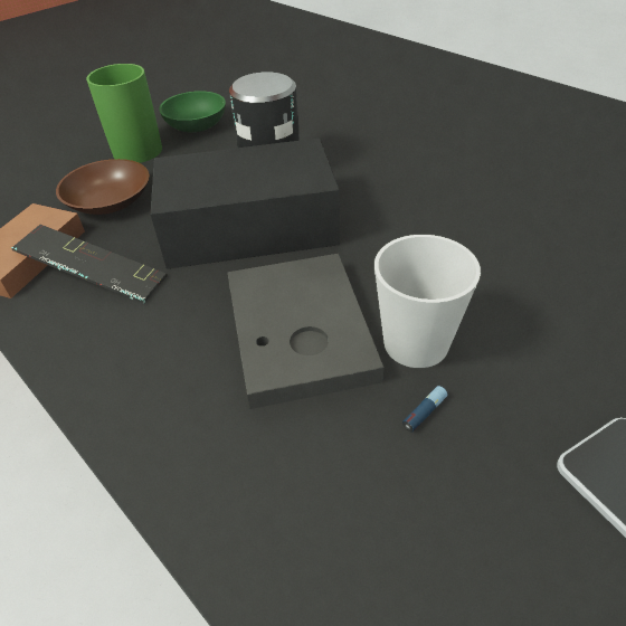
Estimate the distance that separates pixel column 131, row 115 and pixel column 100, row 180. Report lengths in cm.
9 cm
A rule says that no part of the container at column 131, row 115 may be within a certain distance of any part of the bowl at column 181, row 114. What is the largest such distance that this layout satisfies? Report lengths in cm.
2 cm
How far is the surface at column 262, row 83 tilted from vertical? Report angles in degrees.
90 deg
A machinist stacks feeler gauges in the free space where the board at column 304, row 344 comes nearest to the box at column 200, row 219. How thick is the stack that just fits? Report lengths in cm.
4 cm
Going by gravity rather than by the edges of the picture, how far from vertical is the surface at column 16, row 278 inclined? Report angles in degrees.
0 deg
